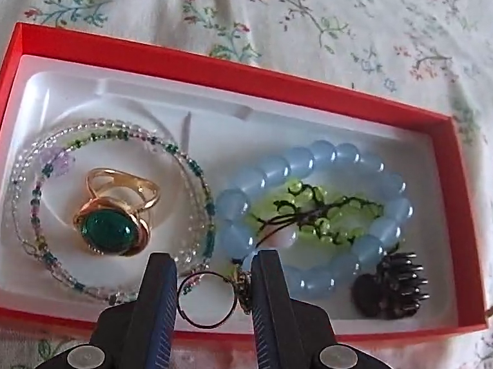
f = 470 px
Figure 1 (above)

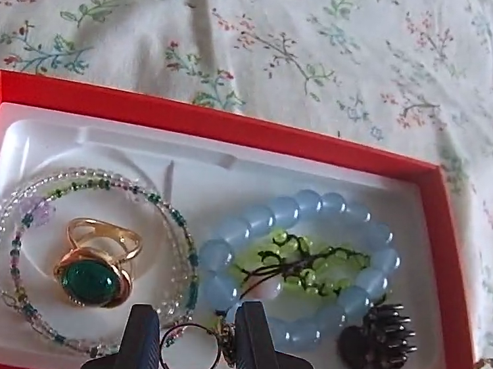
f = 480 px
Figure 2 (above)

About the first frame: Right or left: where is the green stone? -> left
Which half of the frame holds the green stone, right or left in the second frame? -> left
